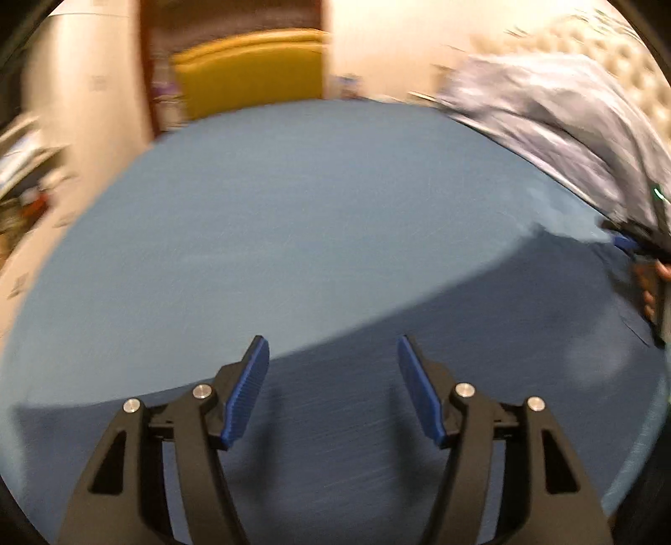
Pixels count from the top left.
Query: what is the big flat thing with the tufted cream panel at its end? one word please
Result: bed
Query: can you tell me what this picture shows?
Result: a black gripper with two fingers is held over a bed with a blue cover, with crumpled silvery fabric near the headboard, something yellow at the back and part of a hand holding a dark device on the right.
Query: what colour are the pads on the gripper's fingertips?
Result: blue
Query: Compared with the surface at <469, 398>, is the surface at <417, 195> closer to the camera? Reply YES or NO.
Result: NO
